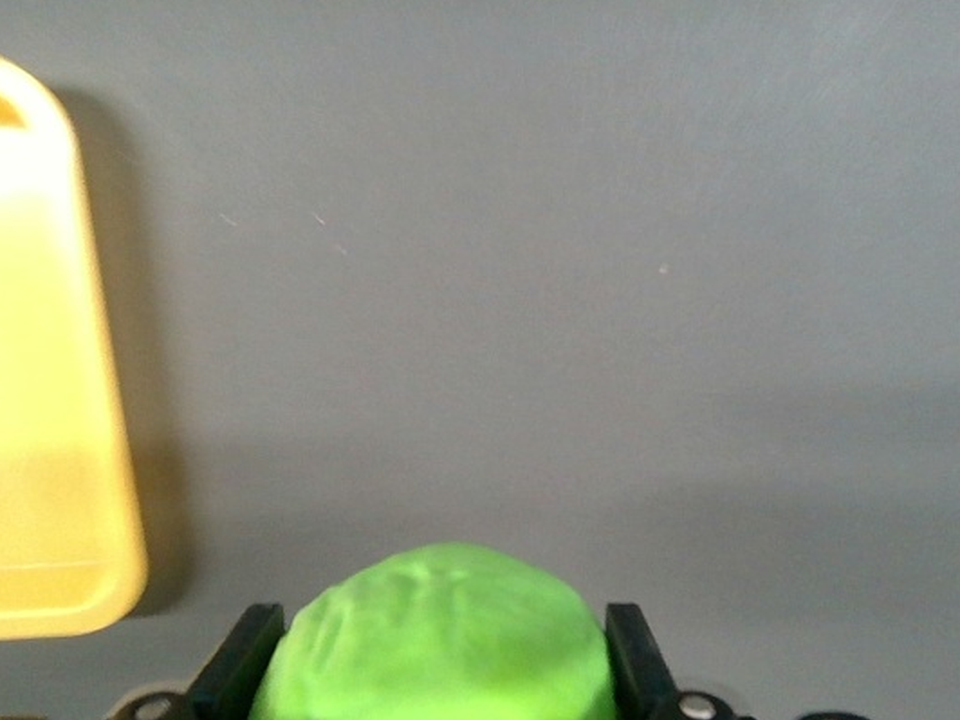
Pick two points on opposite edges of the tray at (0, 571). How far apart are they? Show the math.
Physical size ≈ 26.0 cm
Edge pixels: (21, 69), (21, 637)
Size in the image = 637 - 69 = 568 px
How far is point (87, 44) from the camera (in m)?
0.31
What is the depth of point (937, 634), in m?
0.37
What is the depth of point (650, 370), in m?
0.34
